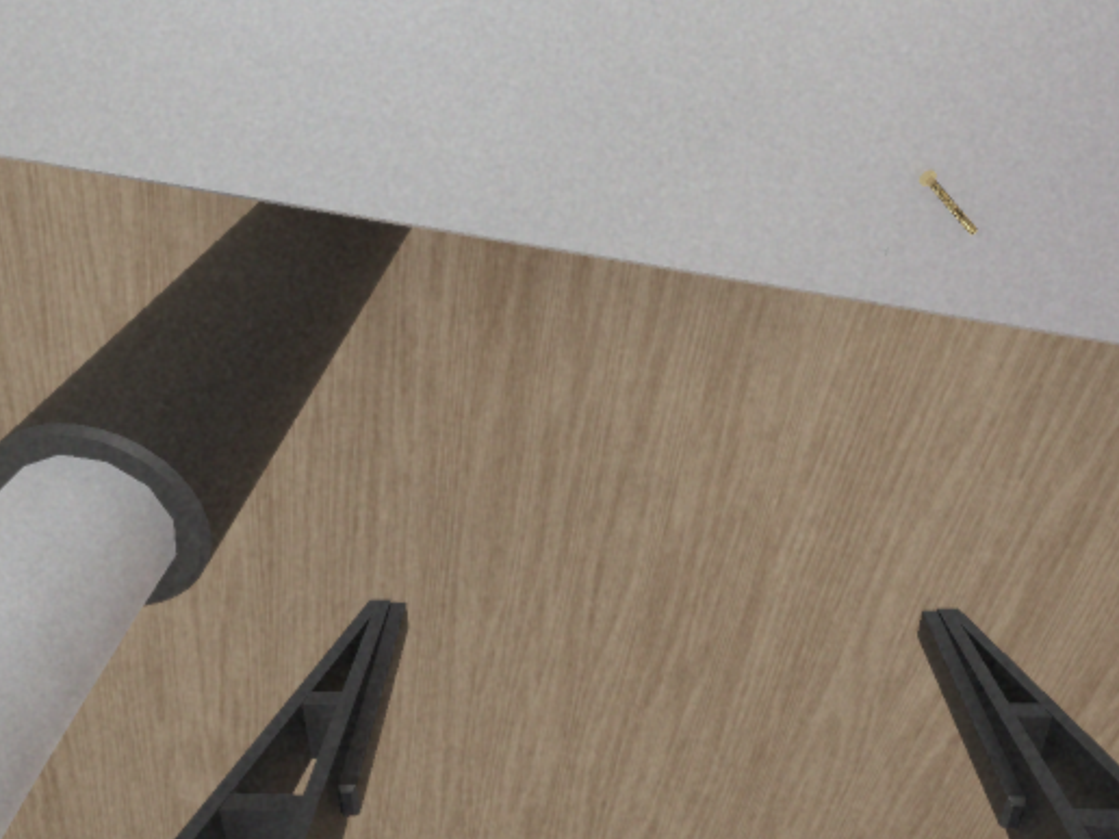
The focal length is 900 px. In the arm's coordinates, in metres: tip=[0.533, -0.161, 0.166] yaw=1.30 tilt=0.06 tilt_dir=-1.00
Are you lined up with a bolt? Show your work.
Bolt: pixel (946, 200)
Going straight down, the gripper lands at: (649, 147)
Error right in the picture ≈ 0.093 m
Error up in the picture ≈ -0.014 m
Picture right, in the arm's axes = (cos(yaw), sin(yaw)) = (cos(1.30), sin(1.30)) = (0.267, 0.964)
Picture up, in the arm's axes = (-sin(yaw), cos(yaw)) = (-0.964, 0.267)
Move = error right · picture right + error up · picture up = 0.093 · (0.267, 0.964) + (-0.014) · (-0.964, 0.267) = (0.038, 0.086) m
Target = tip + move = (0.533, -0.161) + (0.038, 0.086) = (0.571, -0.075) m
Distance to move = √(0.038² + 0.086²) = 0.094 m
Lined up (within 0.02 m)? 0.094 ≥ 0.02, so no
